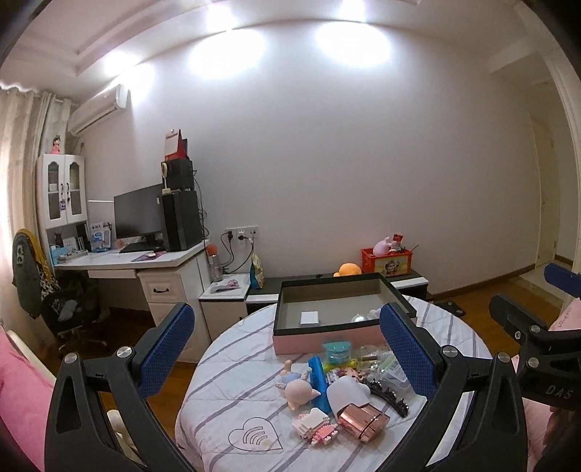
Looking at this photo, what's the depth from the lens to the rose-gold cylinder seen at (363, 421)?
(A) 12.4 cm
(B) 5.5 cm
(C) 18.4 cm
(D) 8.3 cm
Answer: C
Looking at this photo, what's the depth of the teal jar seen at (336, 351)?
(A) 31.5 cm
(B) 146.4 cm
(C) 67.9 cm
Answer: A
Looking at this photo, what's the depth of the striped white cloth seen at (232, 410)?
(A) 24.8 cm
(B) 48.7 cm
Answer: A
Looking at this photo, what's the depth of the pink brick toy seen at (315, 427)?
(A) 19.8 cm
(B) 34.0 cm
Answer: A
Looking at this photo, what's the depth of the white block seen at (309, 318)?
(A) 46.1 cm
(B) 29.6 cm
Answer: A
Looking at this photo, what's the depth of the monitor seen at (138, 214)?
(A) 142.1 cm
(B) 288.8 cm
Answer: A
